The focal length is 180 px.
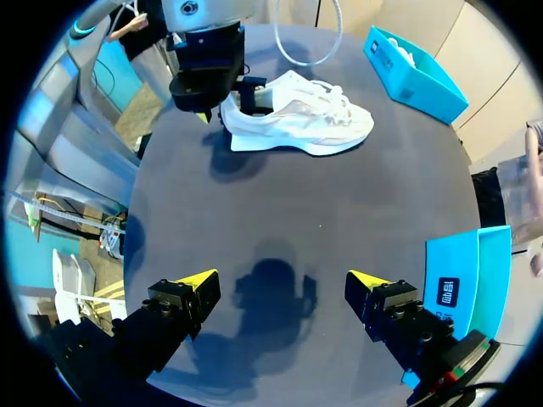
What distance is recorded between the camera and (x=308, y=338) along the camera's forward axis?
24.2 cm

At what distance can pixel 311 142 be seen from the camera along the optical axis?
0.294 metres

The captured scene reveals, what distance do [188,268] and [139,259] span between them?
0.125 m

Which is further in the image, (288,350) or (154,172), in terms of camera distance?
(154,172)

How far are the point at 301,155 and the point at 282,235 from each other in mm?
151

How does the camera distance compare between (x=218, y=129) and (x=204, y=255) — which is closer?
(x=204, y=255)

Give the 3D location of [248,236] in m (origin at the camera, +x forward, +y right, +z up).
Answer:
(0.283, -0.057, -0.046)

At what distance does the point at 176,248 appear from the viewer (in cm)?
27.2

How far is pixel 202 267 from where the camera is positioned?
26.7cm

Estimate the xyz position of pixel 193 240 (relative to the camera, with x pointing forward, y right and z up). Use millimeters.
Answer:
(278, -156, -55)

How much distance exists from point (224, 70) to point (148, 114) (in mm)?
2002

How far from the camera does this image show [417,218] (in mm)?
298

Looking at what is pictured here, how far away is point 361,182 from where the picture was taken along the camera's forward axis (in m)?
0.312

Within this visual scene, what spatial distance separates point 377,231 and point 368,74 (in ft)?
1.685

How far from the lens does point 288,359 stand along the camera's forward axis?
0.754 ft

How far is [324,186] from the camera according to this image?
30.8 centimetres

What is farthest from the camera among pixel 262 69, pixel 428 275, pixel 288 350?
pixel 262 69

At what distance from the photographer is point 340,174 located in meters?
0.315

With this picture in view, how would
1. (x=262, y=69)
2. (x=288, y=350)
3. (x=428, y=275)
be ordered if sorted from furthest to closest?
(x=262, y=69) > (x=428, y=275) > (x=288, y=350)

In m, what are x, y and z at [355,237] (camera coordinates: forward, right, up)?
(0.286, 0.123, -0.050)

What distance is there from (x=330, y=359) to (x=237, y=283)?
0.731 feet

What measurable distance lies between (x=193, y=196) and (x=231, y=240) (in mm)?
110
